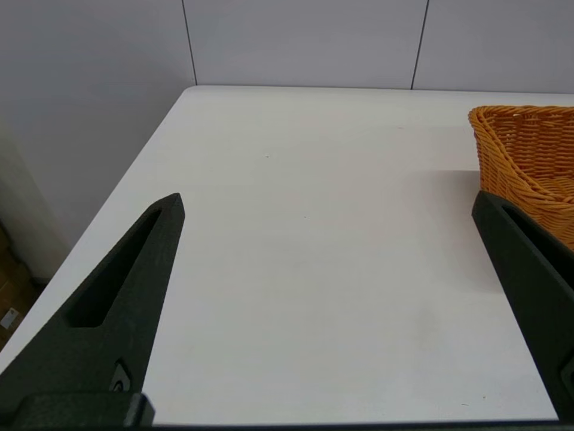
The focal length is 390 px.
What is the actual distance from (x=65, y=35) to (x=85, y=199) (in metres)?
0.357

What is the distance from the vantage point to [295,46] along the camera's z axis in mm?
651

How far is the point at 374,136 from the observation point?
0.567m

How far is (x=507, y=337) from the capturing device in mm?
312

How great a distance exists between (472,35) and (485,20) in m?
0.028

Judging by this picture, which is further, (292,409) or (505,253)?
(292,409)

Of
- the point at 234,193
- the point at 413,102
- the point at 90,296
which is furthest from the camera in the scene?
the point at 413,102

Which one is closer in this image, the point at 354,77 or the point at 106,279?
the point at 106,279

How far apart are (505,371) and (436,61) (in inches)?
21.34

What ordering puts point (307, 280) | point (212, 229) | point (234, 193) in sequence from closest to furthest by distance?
point (307, 280) < point (212, 229) < point (234, 193)

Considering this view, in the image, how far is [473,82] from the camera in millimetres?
677

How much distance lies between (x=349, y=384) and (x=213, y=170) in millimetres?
314

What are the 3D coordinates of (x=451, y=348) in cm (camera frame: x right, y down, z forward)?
(13.4, 10.9, 30.6)

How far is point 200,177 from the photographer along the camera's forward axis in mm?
488

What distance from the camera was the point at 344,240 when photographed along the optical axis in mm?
402

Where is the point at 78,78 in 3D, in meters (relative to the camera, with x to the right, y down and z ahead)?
(-0.366, -0.241, 0.695)

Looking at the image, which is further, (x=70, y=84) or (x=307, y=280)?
(x=70, y=84)

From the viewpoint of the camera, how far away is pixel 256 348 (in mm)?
309

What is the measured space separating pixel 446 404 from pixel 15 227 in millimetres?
1046

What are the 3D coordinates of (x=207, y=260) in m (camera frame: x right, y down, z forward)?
(-0.077, 0.044, 0.382)

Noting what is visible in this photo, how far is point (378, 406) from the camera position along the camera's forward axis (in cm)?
27.2

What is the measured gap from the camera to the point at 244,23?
63.1 cm

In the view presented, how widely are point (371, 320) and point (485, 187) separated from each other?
194 mm
